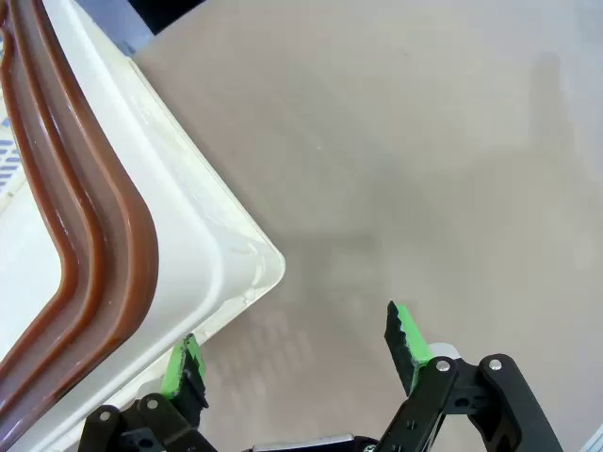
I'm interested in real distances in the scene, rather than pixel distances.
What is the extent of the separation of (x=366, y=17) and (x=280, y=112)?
129 millimetres

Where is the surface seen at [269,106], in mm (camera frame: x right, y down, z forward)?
(-32, -111, 261)

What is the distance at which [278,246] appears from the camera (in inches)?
9.90

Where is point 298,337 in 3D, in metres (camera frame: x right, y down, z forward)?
(-0.009, 0.071, 0.245)

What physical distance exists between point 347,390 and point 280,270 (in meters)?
0.10

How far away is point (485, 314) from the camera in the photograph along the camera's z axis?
238 mm

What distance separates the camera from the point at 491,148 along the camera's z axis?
24.9cm

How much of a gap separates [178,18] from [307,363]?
0.34m

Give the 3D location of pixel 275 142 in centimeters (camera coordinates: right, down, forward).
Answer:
(-2.7, -7.8, 25.8)

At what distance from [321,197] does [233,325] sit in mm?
118

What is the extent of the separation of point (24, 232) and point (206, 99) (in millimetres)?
230

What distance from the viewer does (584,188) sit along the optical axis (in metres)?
0.24

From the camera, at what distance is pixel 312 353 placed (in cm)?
24.4

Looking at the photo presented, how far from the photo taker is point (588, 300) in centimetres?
23.1

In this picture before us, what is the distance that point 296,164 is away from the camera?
0.26 metres

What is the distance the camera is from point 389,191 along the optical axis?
25.1cm

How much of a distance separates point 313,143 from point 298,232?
70mm

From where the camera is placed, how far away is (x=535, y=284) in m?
0.24
